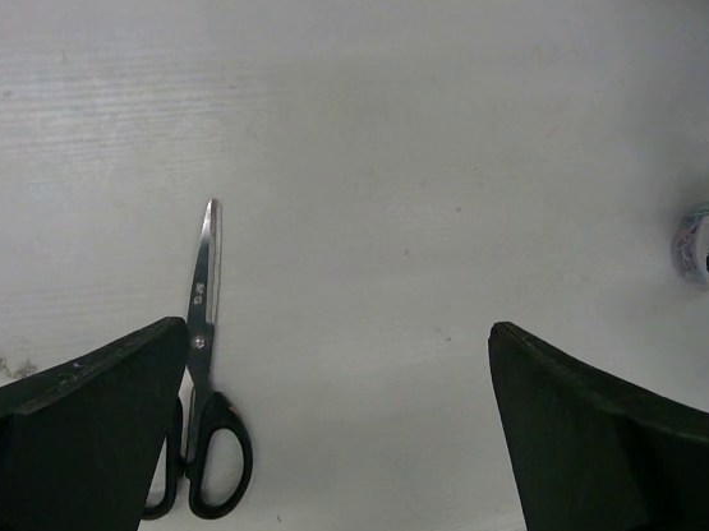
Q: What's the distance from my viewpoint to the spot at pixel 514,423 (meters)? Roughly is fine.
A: 0.12 meters.
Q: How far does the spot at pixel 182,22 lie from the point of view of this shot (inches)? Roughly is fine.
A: I'd say 10 inches.
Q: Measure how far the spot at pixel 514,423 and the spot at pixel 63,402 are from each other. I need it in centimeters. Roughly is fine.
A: Roughly 10 centimeters.
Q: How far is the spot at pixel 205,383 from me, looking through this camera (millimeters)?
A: The depth is 245 millimeters.
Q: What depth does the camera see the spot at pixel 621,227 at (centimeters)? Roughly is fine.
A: It's 31 centimeters away.
